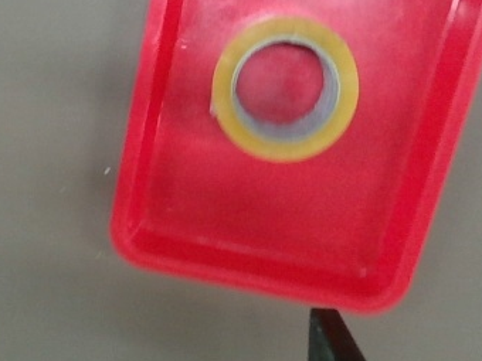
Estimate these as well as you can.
- How far past the fingertips, in the pointing direction, is the tray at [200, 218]? Measure in inches. Answer in a sentence.
- It's 12.8in.
- Relative to my fingertips, how far to the side is the tray? Measure in inches. Tell me briefly.
- Roughly 1.0in right for the tray.
